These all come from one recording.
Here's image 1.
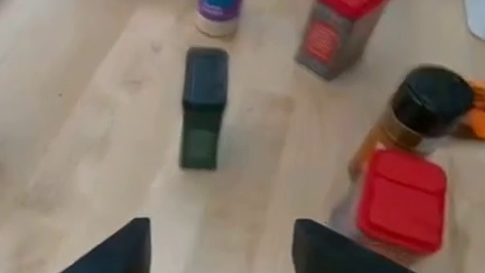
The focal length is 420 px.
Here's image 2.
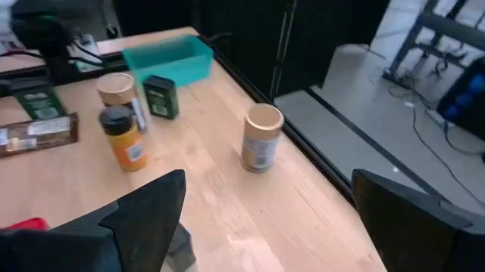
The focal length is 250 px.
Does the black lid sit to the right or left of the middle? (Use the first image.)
right
